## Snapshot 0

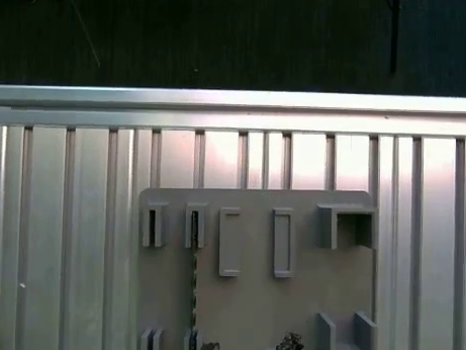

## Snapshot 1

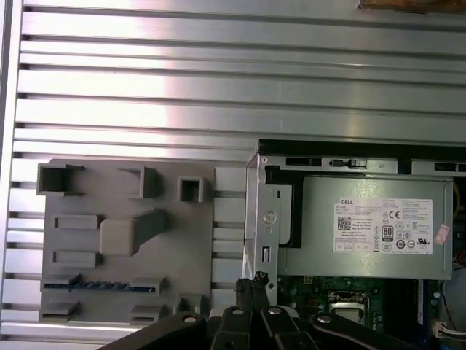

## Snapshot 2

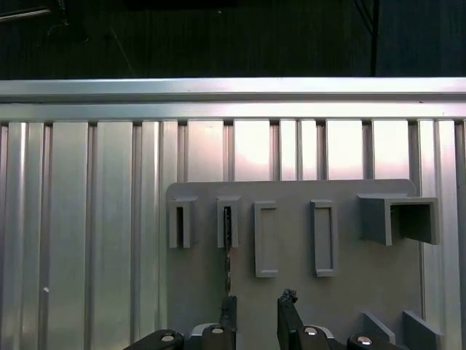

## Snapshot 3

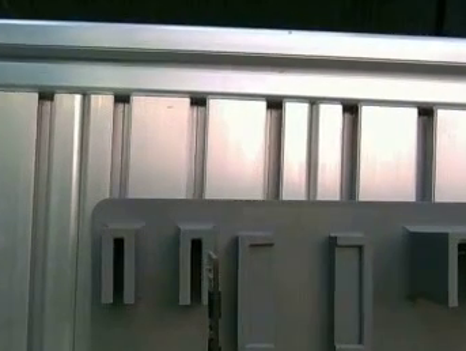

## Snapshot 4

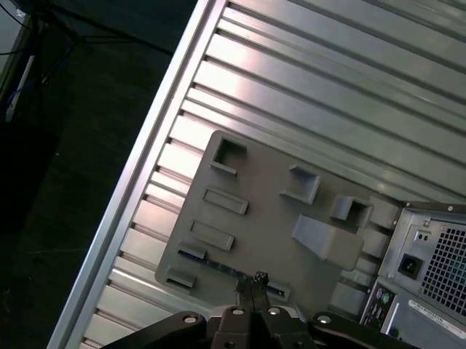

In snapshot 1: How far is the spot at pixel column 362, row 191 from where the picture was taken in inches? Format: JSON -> {"answer_in": 8.7}
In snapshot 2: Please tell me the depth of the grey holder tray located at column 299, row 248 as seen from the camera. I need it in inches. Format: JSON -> {"answer_in": 9.3}
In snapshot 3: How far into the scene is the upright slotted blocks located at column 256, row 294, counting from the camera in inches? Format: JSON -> {"answer_in": 10.2}
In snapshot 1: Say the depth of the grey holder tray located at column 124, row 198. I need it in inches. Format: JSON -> {"answer_in": 14.6}
